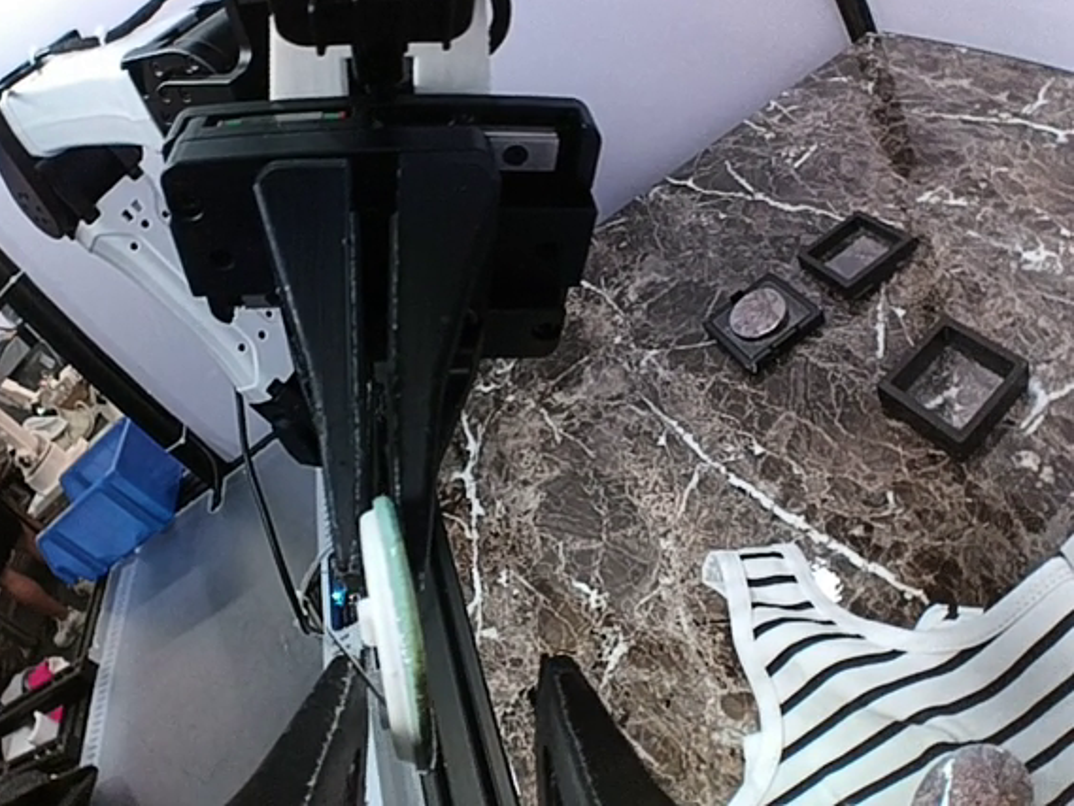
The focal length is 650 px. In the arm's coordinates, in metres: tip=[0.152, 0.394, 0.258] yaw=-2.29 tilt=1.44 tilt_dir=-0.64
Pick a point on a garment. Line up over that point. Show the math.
Garment: pixel (867, 701)
Going straight down, the gripper lands at: (455, 682)
Error right in the image: about 0.069 m
Error up in the image: about 0.029 m, after correcting for the viewing angle (in raw pixels, the point is below the landing spot)
Image right, in the arm's axes = (cos(yaw), sin(yaw)) = (cos(-2.29), sin(-2.29)) = (-0.659, -0.752)
Image up, in the arm's axes = (-sin(yaw), cos(yaw)) = (0.752, -0.659)
Move = error right * image right + error up * image up = 0.069 * (-0.659, -0.752) + 0.029 * (0.752, -0.659) = (-0.024, -0.071) m
Goal = tip + move = (0.152, 0.394) + (-0.024, -0.071) = (0.128, 0.323) m
Length of the move = sqrt((-0.024)^2 + (-0.071)^2) = 0.075 m
Already lined up (within 0.02 m)? 0.075 >= 0.02, so no
